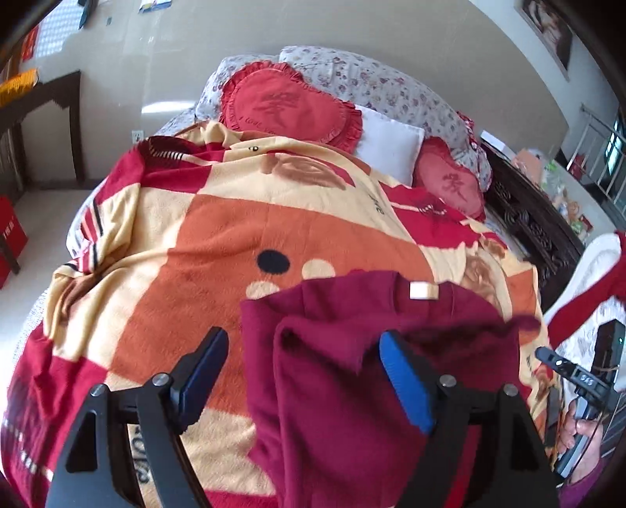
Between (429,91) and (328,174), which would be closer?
(328,174)

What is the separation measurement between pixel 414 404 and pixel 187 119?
0.926 m

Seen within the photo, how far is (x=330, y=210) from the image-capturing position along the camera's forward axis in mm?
311

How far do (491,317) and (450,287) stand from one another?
0.099 m

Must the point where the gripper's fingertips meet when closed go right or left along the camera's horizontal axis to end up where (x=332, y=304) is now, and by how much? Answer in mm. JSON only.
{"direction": "right", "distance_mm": 31}

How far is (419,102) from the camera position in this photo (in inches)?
26.82

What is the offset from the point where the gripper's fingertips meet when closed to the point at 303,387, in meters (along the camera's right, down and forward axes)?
(0.001, 0.056, 0.034)

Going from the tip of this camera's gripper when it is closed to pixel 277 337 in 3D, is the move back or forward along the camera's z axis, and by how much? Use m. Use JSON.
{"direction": "forward", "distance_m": 0.049}

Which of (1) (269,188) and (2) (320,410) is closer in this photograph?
(2) (320,410)

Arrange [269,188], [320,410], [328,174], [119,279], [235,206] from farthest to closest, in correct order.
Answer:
[328,174], [269,188], [235,206], [119,279], [320,410]

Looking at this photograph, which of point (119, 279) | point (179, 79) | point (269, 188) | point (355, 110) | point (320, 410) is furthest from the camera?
point (179, 79)

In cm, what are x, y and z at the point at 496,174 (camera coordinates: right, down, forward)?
(111.2, -53.2, 95.8)

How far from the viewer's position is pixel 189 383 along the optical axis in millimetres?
69

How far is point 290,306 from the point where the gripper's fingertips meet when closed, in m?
0.097

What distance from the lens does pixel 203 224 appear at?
24.9 cm

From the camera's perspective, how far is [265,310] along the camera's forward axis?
192 millimetres

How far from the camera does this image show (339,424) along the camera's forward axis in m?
0.150

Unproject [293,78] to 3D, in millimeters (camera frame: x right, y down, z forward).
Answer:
(-28, -578, 568)

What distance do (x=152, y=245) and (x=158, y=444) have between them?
239 mm

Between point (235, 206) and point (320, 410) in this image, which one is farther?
point (235, 206)

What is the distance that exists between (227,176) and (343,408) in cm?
32.0

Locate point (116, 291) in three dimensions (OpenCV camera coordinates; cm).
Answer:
(-18.4, 2.4, 18.3)

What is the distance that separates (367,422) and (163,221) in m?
0.287

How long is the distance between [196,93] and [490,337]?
1330 millimetres

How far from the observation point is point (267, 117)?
55.9 centimetres

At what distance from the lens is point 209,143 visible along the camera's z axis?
0.371 meters

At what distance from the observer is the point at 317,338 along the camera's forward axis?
0.181 m
